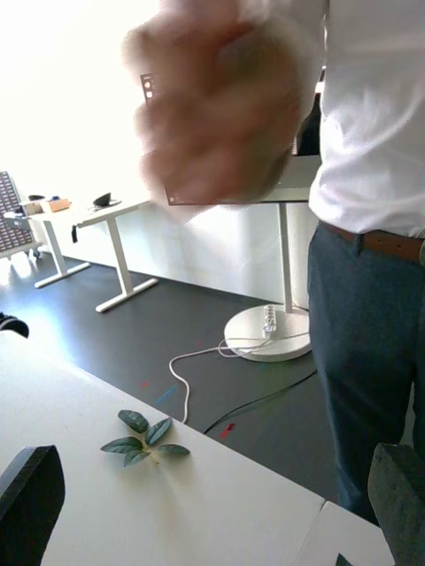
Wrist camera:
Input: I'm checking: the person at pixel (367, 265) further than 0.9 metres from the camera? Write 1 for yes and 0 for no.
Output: 0
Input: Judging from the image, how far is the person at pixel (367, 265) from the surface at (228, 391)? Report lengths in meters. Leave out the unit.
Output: 1.236
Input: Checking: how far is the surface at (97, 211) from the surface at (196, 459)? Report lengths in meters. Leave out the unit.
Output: 2.271
